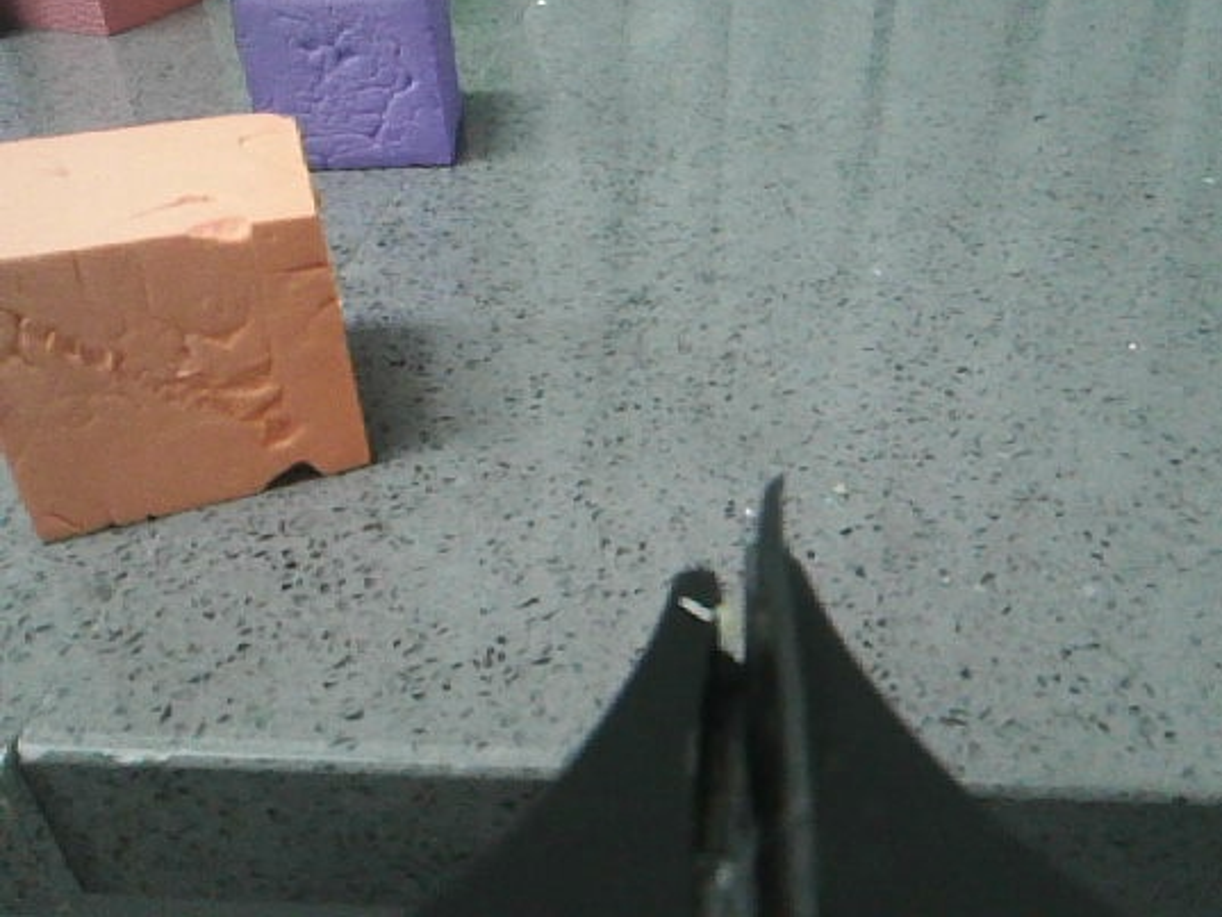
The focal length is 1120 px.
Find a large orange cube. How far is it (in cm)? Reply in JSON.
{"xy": [167, 333], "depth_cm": 20.6}
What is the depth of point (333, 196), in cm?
35.3
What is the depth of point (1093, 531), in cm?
22.0
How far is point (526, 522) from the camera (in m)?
0.222
